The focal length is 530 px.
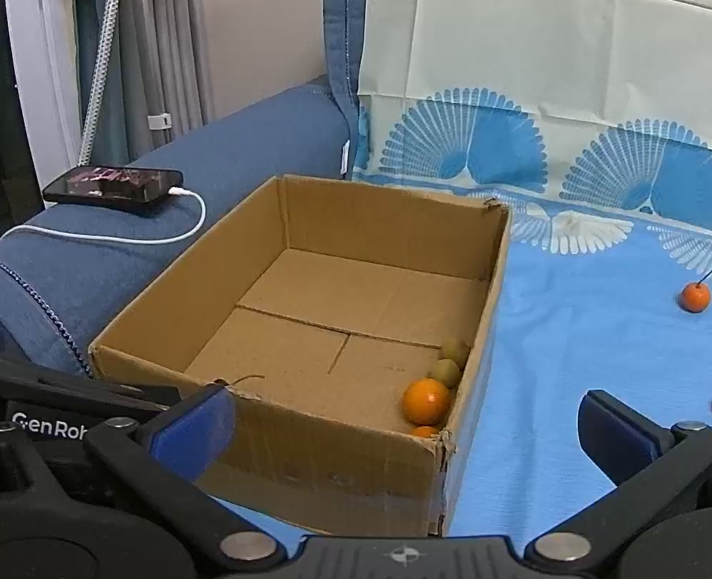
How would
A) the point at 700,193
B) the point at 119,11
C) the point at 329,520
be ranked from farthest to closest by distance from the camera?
the point at 119,11 > the point at 700,193 > the point at 329,520

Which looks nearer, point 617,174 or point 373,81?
point 617,174

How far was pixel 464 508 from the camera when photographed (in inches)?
15.64

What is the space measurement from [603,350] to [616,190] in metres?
0.33

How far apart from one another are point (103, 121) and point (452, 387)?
0.87 metres

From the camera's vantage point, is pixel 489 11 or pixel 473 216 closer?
pixel 473 216

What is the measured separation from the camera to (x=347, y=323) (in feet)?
1.86

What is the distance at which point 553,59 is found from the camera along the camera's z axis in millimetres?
718

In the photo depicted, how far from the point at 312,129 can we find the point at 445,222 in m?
0.31

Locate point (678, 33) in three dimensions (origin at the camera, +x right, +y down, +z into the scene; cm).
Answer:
(47.4, -38.1, 62.4)

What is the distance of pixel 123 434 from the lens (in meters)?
0.09

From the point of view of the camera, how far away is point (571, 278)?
649 millimetres

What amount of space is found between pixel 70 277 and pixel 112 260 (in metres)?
0.05

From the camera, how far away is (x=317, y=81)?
96.3 cm

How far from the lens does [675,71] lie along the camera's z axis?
0.65 metres

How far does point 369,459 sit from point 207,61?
44.76 inches

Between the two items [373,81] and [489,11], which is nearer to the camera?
[489,11]

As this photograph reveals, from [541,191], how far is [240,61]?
770 mm

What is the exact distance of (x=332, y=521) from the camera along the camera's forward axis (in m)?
0.38

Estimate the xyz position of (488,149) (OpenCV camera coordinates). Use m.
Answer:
(0.207, -0.221, 0.806)

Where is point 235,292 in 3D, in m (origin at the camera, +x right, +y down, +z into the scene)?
(-0.134, 0.004, 0.583)

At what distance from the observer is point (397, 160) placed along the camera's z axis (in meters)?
0.86

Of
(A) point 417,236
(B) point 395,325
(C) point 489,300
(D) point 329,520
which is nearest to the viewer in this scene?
(D) point 329,520
